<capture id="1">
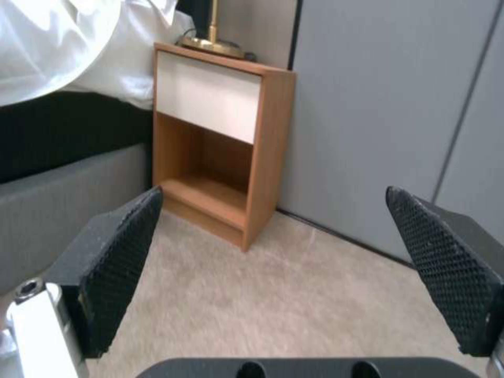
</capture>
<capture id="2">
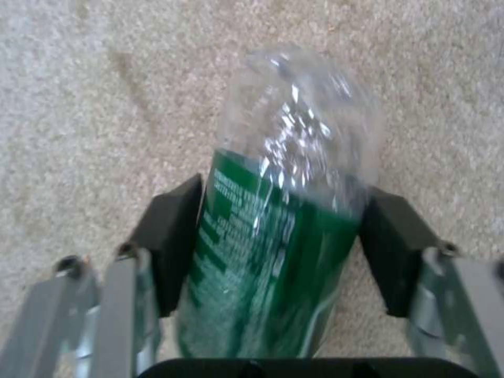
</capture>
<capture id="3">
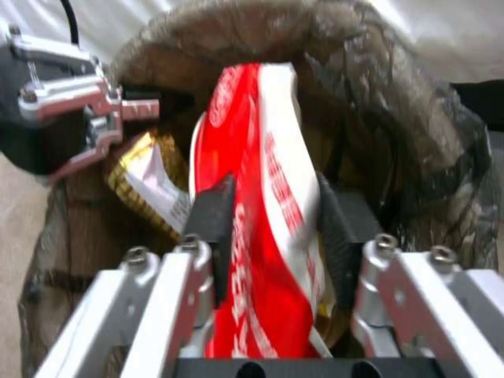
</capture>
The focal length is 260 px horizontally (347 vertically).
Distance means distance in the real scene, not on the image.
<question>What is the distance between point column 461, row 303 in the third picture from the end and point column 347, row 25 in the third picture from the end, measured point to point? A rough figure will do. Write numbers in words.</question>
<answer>ninety-six centimetres</answer>
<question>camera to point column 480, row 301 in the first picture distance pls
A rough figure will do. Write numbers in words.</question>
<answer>seven centimetres</answer>
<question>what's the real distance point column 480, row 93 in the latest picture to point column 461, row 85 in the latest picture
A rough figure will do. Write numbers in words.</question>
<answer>four centimetres</answer>
